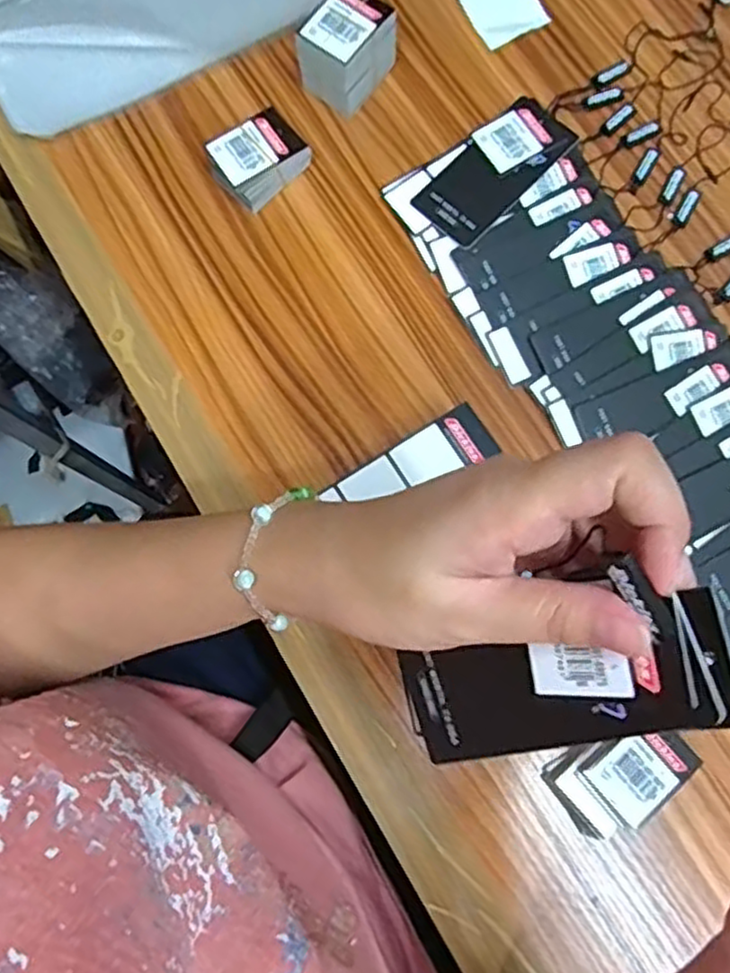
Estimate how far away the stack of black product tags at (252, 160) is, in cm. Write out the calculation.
Endpoints: (222, 187), (291, 126)
Physical size ≈ 5.8 cm
Apparent size = sqrt((291 - 222)^2 + (187 - 126)^2) = 92 px
Focal length ≈ 710 px
Distance = focal length * physical size / apparent size = 710 * 5.8 / 92 = 44.8 cm
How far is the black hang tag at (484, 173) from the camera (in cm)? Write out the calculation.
Endpoints: (434, 226), (550, 114)
Physical size ≈ 10.2 cm
Apparent size = sqrt((550 - 434)^2 + (226 - 114)^2) = 161 px
Distance = focal length * physical size / apparent size = 710 * 10.2 / 161 = 45.0 cm
